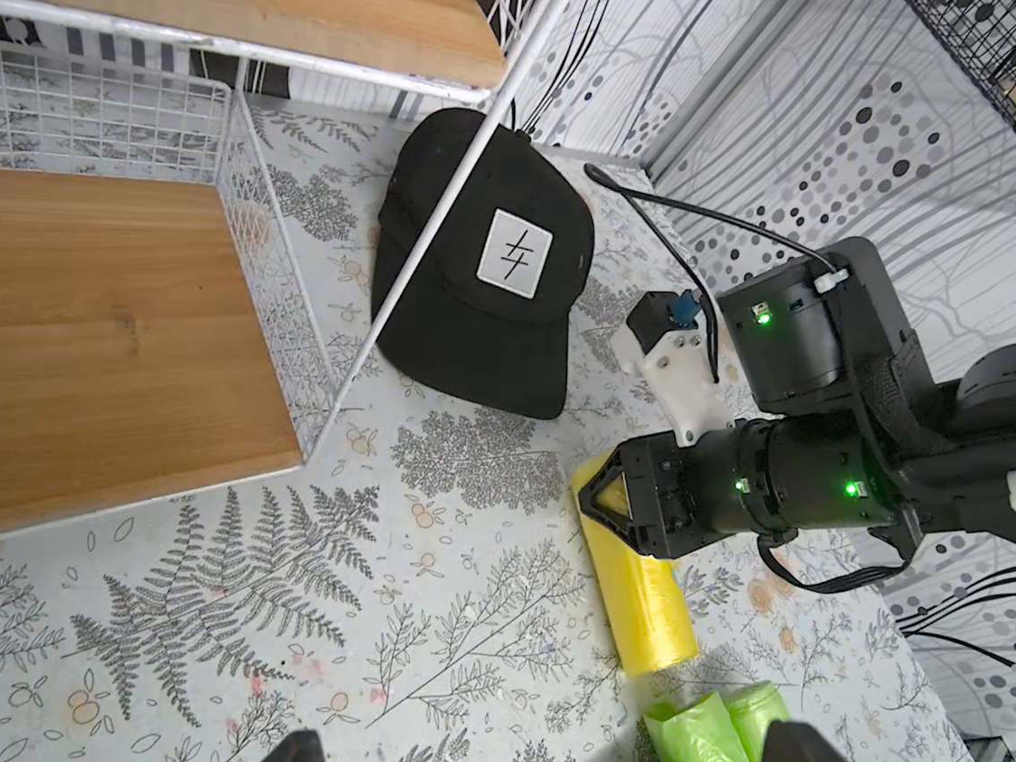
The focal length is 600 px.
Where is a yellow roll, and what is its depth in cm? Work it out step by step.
Position in the image: (639, 590)
Edge pixels: (602, 595), (672, 575)
Apparent size = √((672 - 602)² + (595 - 575)²) = 73 px
True size ≈ 4.8 cm
Distance = focal length × true size / apparent size = 600 × 4.8 / 73 = 39.5 cm
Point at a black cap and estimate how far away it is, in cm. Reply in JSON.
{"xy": [479, 330], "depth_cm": 44.6}
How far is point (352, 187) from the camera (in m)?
0.475
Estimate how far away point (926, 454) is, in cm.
24.4
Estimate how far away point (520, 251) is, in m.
0.453
